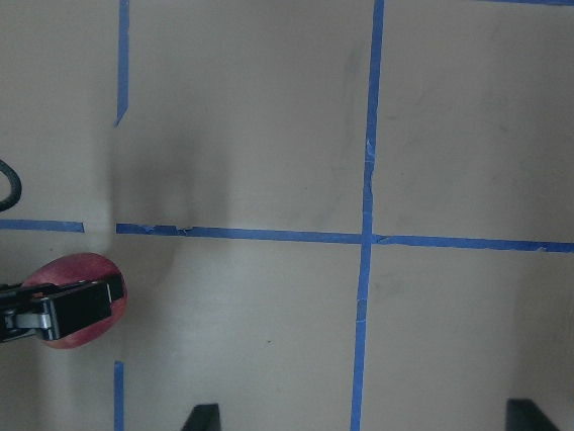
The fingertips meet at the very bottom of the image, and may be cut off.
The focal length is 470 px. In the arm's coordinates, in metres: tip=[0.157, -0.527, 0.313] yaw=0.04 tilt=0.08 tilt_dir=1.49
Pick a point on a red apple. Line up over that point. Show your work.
Red apple: at (77, 267)
Where the gripper would land: (336, 289)
Gap right in the image ≈ -0.228 m
Gap up in the image ≈ 0.032 m
Image right, in the arm's axes = (cos(yaw), sin(yaw)) = (cos(0.04), sin(0.04)) = (0.999, 0.040)
Image up, in the arm's axes = (-sin(yaw), cos(yaw)) = (-0.040, 0.999)
Move = gap right * image right + gap up * image up = -0.228 * (0.999, 0.040) + 0.032 * (-0.040, 0.999) = (-0.229, 0.023) m
New position = tip + move = (0.157, -0.527) + (-0.229, 0.023) = (-0.072, -0.504) m
Length of the move = sqrt((-0.229)^2 + 0.023^2) = 0.230 m
Already lined up (within 0.02 m)? 0.230 >= 0.02, so no
